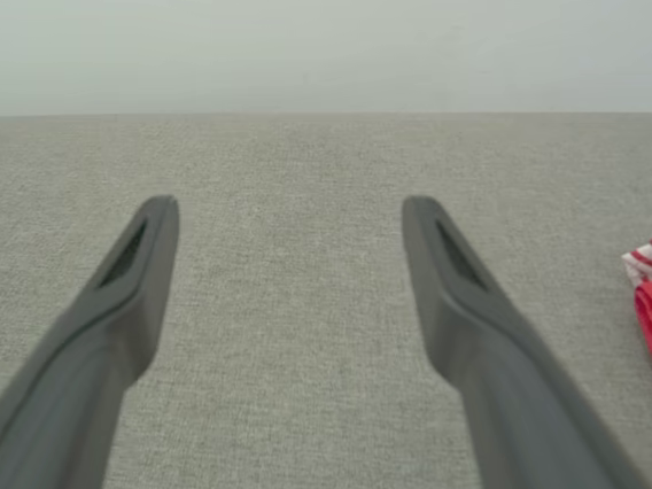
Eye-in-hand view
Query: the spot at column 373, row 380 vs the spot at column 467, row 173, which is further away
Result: The spot at column 467, row 173
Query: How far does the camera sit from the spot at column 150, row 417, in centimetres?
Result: Around 25.8 centimeters
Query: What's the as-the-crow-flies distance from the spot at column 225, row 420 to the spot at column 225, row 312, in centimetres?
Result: Around 6.3 centimeters
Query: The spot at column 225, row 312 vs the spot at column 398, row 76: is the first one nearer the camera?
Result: Yes
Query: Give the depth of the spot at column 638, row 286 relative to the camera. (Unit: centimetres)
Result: Around 28.2 centimeters
